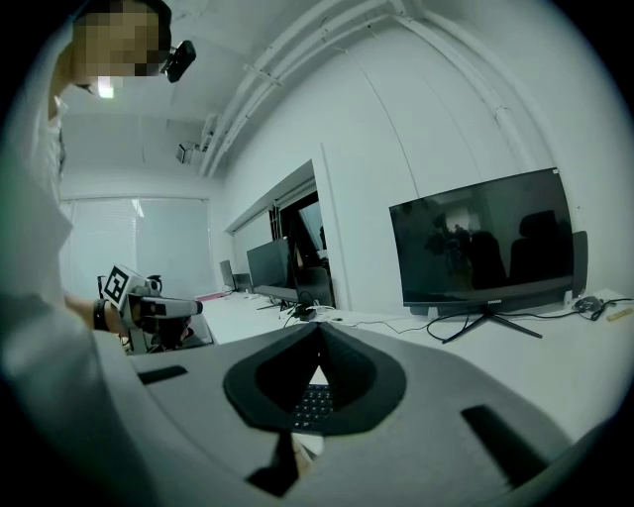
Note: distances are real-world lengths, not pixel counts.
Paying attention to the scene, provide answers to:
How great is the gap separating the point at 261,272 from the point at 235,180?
1801 mm

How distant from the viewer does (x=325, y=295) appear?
2.874 ft

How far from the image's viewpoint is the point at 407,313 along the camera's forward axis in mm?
649

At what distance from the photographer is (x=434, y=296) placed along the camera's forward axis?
414 millimetres

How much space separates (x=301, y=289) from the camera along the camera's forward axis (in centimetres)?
100.8

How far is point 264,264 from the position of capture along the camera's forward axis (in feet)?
3.301

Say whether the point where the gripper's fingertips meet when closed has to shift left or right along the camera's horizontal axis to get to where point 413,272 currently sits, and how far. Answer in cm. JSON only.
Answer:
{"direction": "right", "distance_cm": 33.0}

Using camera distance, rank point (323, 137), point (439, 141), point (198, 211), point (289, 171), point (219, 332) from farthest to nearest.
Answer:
point (198, 211) → point (289, 171) → point (323, 137) → point (219, 332) → point (439, 141)

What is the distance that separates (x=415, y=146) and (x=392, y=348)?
87.1cm

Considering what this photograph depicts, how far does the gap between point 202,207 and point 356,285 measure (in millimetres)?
2826

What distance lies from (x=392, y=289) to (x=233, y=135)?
244.1cm

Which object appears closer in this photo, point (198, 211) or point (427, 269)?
point (427, 269)

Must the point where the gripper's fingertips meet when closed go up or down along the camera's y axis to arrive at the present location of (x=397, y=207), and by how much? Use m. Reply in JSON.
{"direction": "up", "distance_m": 0.199}

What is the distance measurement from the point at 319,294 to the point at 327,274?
0.150m

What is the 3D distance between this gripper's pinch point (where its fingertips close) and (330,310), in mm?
826

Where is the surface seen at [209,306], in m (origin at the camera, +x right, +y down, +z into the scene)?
(-1.126, 0.591, 1.268)

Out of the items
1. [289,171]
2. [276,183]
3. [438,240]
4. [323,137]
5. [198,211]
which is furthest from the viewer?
[198,211]

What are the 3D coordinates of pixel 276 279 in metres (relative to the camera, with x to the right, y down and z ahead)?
(-0.268, 0.194, 0.904)

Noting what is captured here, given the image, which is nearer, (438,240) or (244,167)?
(438,240)

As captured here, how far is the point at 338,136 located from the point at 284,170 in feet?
1.845

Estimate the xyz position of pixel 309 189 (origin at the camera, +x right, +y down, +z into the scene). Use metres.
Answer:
(-0.091, -0.537, 1.294)

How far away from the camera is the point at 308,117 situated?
3.260ft

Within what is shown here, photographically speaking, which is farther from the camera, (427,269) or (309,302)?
(309,302)

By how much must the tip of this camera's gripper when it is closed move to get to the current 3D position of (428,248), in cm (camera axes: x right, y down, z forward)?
(36.1, -5.5, 31.7)

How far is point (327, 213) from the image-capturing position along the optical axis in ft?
3.044

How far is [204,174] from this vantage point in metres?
2.208

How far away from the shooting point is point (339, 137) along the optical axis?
2.746 feet
